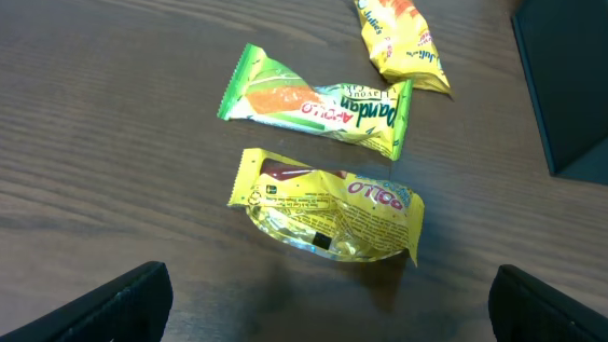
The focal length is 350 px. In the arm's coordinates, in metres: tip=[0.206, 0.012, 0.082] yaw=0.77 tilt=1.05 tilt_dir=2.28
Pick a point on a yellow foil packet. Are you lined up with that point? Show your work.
Yellow foil packet: at (345, 216)
Going straight down, the gripper lands at: (306, 332)
Offset right in the picture: about 0.018 m
Offset up in the picture: about 0.053 m
Picture right, in the arm's axes = (cos(yaw), sin(yaw)) = (cos(0.77), sin(0.77)) = (0.718, 0.696)
Picture up, in the arm's axes = (-sin(yaw), cos(yaw)) = (-0.696, 0.718)
Move = offset right * picture right + offset up * picture up = 0.018 * (0.718, 0.696) + 0.053 * (-0.696, 0.718) = (-0.024, 0.051) m
Target = tip + move = (0.206, 0.012) + (-0.024, 0.051) = (0.182, 0.063) m
Distance to move = sqrt((-0.024)^2 + 0.051^2) = 0.056 m
Lined up (within 0.02 m)? 0.056 >= 0.02, so no
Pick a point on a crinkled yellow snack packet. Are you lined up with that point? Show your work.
Crinkled yellow snack packet: at (403, 54)
Going straight down, the gripper lands at: (306, 332)
Offset right in the picture: about 0.062 m
Offset up in the picture: about 0.181 m
Picture right, in the arm's axes = (cos(yaw), sin(yaw)) = (cos(0.77), sin(0.77)) = (0.718, 0.696)
Picture up, in the arm's axes = (-sin(yaw), cos(yaw)) = (-0.696, 0.718)
Move = offset right * picture right + offset up * picture up = 0.062 * (0.718, 0.696) + 0.181 * (-0.696, 0.718) = (-0.081, 0.173) m
Target = tip + move = (0.206, 0.012) + (-0.081, 0.173) = (0.125, 0.185) m
Distance to move = sqrt((-0.081)^2 + 0.173^2) = 0.191 m
Lined up (within 0.02 m)? 0.191 >= 0.02, so no
